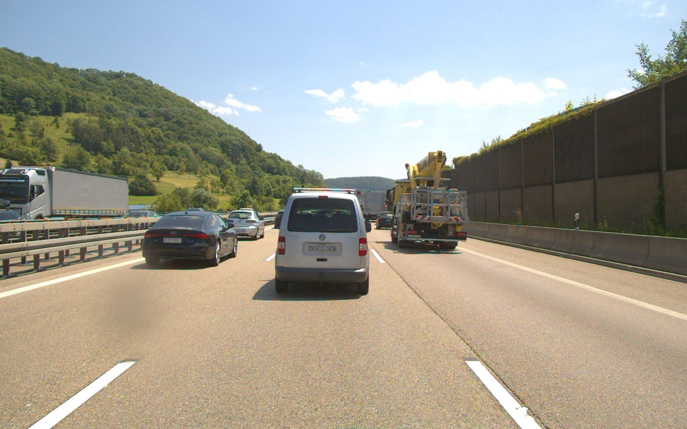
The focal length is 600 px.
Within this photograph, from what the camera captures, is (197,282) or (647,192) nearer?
(197,282)

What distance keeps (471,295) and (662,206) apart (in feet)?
38.1

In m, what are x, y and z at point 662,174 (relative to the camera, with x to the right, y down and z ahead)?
(10.30, -1.22, 19.14)

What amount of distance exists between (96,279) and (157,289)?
230 cm

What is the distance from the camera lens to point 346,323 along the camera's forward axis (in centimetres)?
807

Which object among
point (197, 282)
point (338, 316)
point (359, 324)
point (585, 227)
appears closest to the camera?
point (359, 324)

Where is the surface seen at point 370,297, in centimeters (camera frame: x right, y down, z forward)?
(47, 140, 1046)

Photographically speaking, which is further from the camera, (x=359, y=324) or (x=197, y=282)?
(x=197, y=282)

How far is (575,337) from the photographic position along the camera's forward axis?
7.28 m

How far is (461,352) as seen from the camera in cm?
650

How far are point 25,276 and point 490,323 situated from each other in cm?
1052

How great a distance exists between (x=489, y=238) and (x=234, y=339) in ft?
87.9

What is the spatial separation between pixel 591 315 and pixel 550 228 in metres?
15.7

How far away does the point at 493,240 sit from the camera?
31.4 metres

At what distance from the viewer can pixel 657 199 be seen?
1928 cm

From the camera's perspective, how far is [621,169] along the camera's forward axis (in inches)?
859

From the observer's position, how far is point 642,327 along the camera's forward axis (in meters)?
7.94

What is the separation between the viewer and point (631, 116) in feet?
68.9

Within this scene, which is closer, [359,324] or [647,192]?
[359,324]

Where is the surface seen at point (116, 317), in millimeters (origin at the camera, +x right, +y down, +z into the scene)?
(-3194, 1381, 8429)

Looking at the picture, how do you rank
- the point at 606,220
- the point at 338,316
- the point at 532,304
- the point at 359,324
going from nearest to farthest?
the point at 359,324, the point at 338,316, the point at 532,304, the point at 606,220

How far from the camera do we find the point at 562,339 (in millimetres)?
7177

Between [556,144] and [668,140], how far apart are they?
32.8 ft
